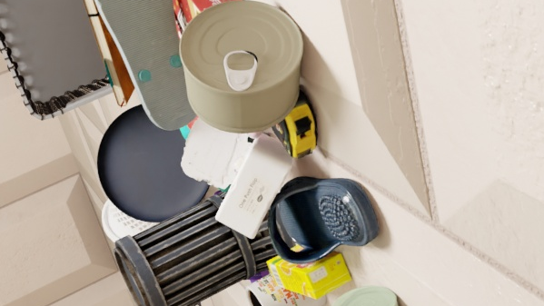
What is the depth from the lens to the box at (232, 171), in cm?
101.8
